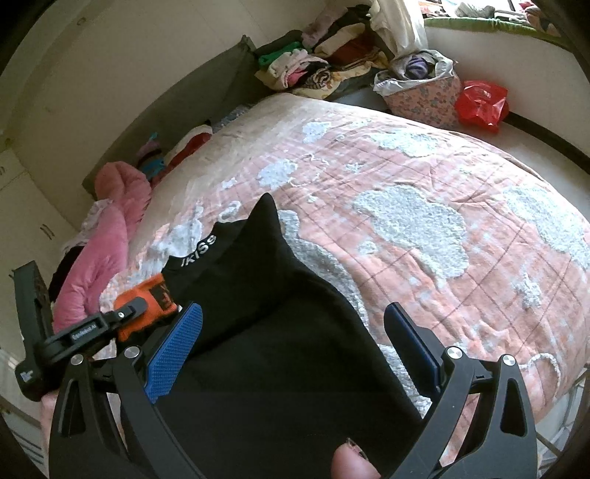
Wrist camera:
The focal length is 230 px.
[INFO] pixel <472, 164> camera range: 22.9 centimeters
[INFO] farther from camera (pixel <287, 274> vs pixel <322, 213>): pixel <322, 213>
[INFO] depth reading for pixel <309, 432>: 14.0 centimeters
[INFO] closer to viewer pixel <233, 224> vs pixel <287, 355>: pixel <287, 355>
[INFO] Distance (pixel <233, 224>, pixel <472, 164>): 40.5 centimeters
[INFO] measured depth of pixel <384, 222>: 25.1 centimeters
